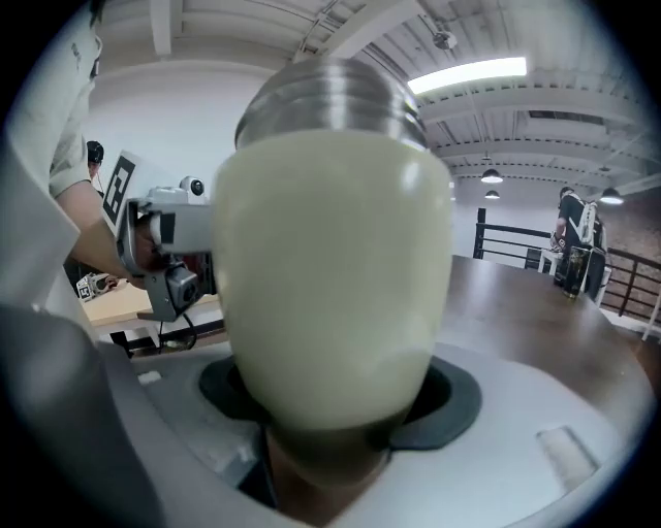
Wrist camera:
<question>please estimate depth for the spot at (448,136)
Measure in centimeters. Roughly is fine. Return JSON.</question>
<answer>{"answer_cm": 245}</answer>
